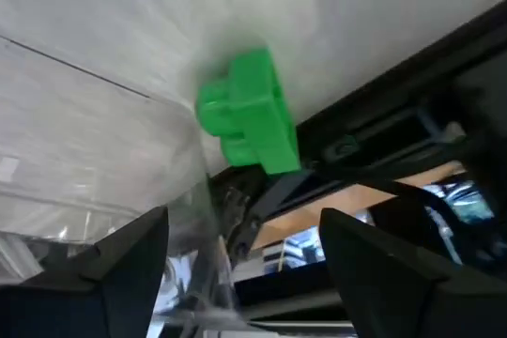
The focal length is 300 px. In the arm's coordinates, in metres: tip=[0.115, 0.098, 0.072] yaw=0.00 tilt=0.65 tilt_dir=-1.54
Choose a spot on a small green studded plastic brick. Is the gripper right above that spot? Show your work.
Small green studded plastic brick: at (244, 116)
Spot straight below the gripper: (239, 116)
Error right in the picture ~ 0.002 m
Error up in the picture ~ 0.000 m
Picture right, in the arm's axes = (cos(yaw), sin(yaw)) = (cos(0.00), sin(0.00)) = (1.000, 0.000)
Picture up, in the arm's axes = (-sin(yaw), cos(yaw)) = (0.000, 1.000)
Move = error right * picture right + error up * picture up = 0.002 * (1.000, 0.000) + 0.000 * (0.000, 1.000) = (0.002, 0.000) m
New position = tip + move = (0.115, 0.098) + (0.002, 0.000) = (0.117, 0.098) m
Length of the move = sqrt(0.002**2 + 0.000**2) = 0.002 m
Lined up (within 0.02 m)? 0.002 < 0.02, so yes
